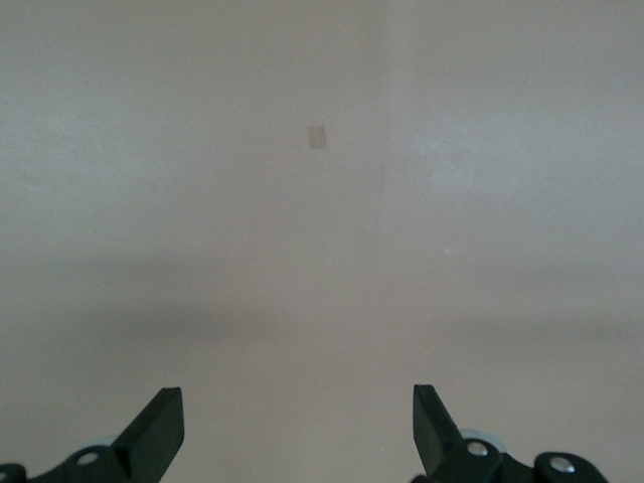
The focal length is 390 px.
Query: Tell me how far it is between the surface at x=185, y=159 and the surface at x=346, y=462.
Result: Approximately 20.1in
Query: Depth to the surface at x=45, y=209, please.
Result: Approximately 20.9in
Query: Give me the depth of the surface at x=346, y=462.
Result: Approximately 23.6in
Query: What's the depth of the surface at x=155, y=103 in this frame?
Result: Approximately 20.4in
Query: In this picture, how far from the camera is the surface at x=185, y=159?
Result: Approximately 20.9in
